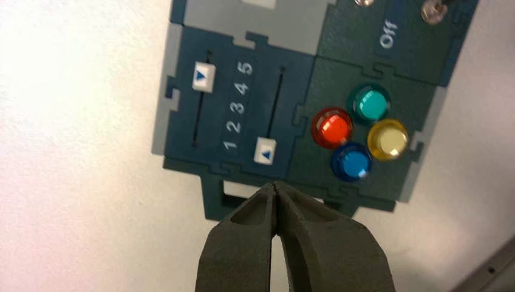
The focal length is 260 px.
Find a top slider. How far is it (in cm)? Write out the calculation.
Location: (201, 76)
Endpoints: (201, 91), (206, 63)
Size in pixels = sqrt((206 - 201)^2 + (91 - 63)^2) = 28 px
Physical size: about 1.9 cm
Distance from the camera = focal length * physical size / size in pixels = 260 * 1.9 / 28 = 17.6 cm
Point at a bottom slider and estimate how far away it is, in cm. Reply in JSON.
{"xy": [265, 150], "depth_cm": 19.5}
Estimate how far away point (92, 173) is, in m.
0.29
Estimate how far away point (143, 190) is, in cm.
30.1
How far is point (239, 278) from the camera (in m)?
0.07
